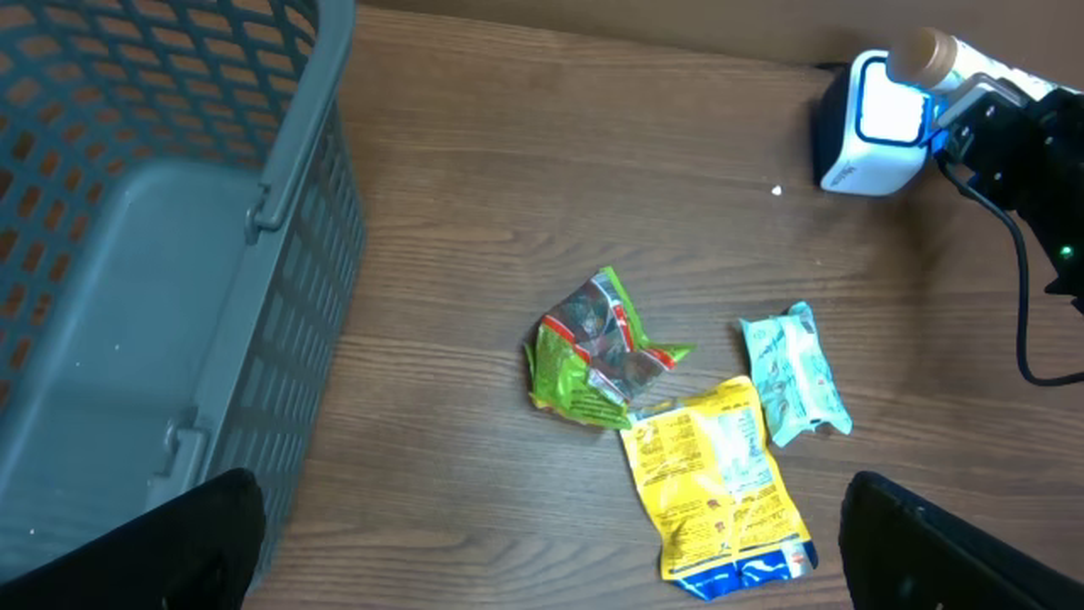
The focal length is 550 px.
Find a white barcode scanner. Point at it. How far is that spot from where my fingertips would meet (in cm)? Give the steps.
Where the fingertips would meet: at (539, 501), depth: about 9.5 cm
White barcode scanner: at (871, 119), depth: about 54.7 cm
Ahead = object depth - fingertip depth = 54.7 - 9.5 = 45.2 cm
Right of the fingertips: about 32.8 cm
Down from the fingertips: about -22.1 cm
Total distance = sqrt(ahead^2 + right^2 + down^2) = sqrt(45.2^2 + 32.8^2 + (-22.1)^2) = 60.1 cm
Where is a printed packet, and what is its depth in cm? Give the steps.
Position in the image: (597, 363)
Edge pixels: (547, 312), (634, 395)
Apparent size = sqrt((634 - 547)^2 + (395 - 312)^2) = 120 px
Actual size: about 10.4 cm
Depth = focal length * actual size / apparent size = 550 * 10.4 / 120 = 47.7 cm
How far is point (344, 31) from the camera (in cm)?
27.8
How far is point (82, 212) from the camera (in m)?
0.46
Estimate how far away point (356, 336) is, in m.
0.51
